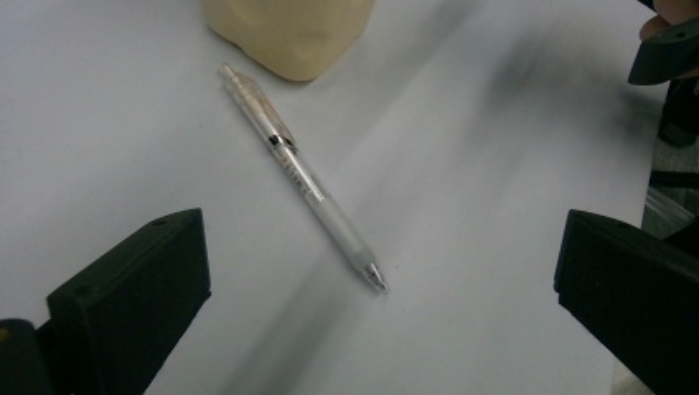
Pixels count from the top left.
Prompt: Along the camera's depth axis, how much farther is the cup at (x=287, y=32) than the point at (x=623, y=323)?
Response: That's about 10.6 centimeters.

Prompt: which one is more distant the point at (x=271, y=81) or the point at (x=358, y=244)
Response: The point at (x=271, y=81) sits farther back.

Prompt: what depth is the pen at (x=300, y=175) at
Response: It's roughly 18.0 centimeters from the lens.

